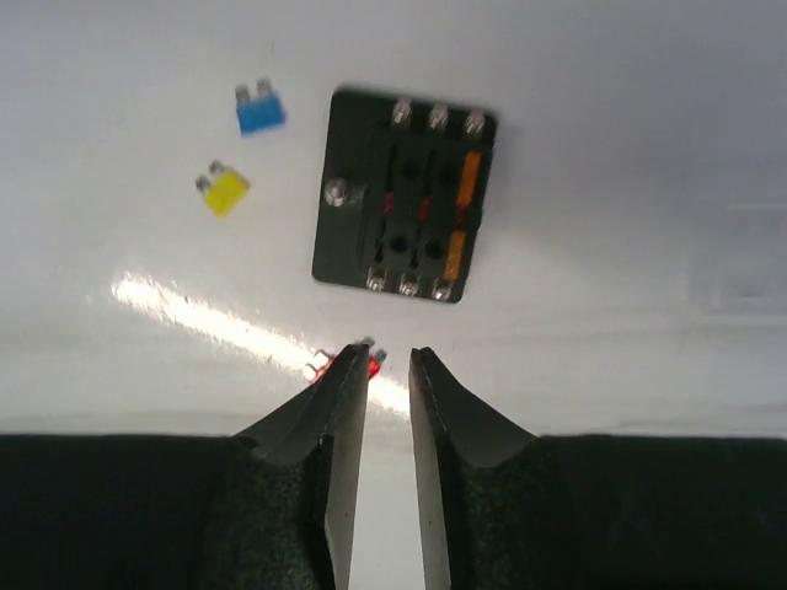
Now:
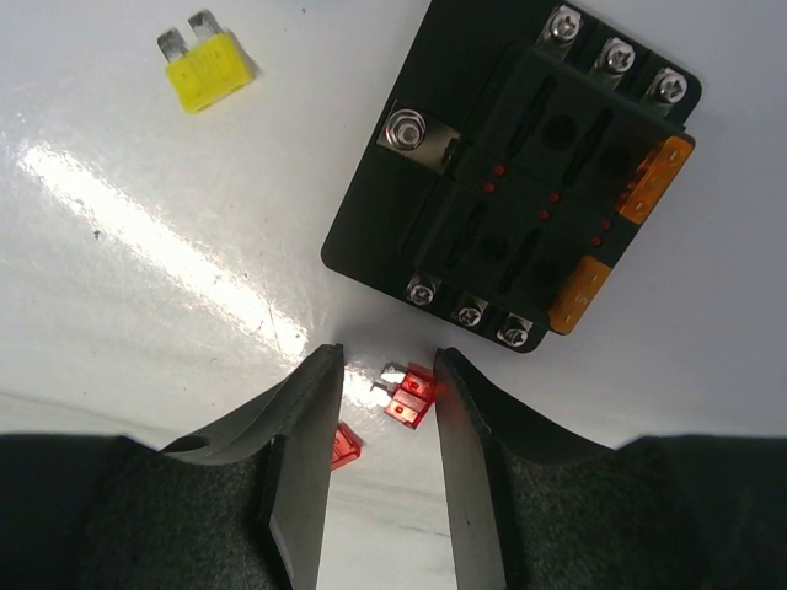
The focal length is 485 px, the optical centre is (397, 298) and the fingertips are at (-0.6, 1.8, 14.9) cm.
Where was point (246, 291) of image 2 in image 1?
[277, 310]
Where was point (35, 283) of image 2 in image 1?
[158, 339]
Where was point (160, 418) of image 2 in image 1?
[243, 408]
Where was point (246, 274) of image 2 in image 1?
[274, 299]
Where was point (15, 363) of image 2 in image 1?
[155, 393]
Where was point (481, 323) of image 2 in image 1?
[419, 290]
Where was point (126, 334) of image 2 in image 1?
[214, 357]
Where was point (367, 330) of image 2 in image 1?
[354, 315]
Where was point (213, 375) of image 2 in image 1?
[272, 369]
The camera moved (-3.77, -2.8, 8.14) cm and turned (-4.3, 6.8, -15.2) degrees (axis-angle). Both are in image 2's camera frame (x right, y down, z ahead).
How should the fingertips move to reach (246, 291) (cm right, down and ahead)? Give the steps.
In image 1: (277, 310)
Lens distortion: small
Without the rotation = (277, 310) rotated by (4.3, -6.8, 15.2) degrees = (220, 233)
Shift in y = 233 - 291 = -58 px
Pixels from centre = 233 - 298 = -65 px
Depth = (focal length * move down - pixels from centre * move ahead) / shift = (485 * (-2.8) - (-65) * 8.14) / (-58) = (-1358 - (-529.1)) / (-58) = -828.9 / (-58) = 14.3 cm
Right of the camera = (x - centre x) * depth / focal length = (246 - 397) * 14.3 / 485 = -4.5 cm
Down from the camera = (y - centre y) * depth / focal length = (291 - 298) * 14.3 / 485 = -0.2 cm
From the fingertips = (right, down, depth) - fingertips = (-4.5, -0.2, 14.3) - (-0.6, 1.8, 14.9) = (-3.9, -2.0, -0.6) cm
Between the fingers? maybe
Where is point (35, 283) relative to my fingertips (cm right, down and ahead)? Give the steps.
In image 1: (158, 339)
Lens distortion: small
Without the rotation = (158, 339) rotated by (4.3, -6.8, 15.2) degrees = (84, 228)
Shift in y = 228 - 283 = -55 px
Pixels from centre = 228 - 298 = -70 px
Depth = (focal length * move down - pixels from centre * move ahead) / shift = (485 * (-2.8) - (-70) * 8.14) / (-55) = (-1358 - (-569.8)) / (-55) = -788.2 / (-55) = 14.3 cm
Right of the camera ≈ -10.8 cm
Down from the camera ≈ -0.4 cm
From the fingertips = (right, down, depth) - fingertips = (-10.8, -0.4, 14.3) - (-0.6, 1.8, 14.9) = (-10.2, -2.2, -0.6) cm
Between the fingers? no
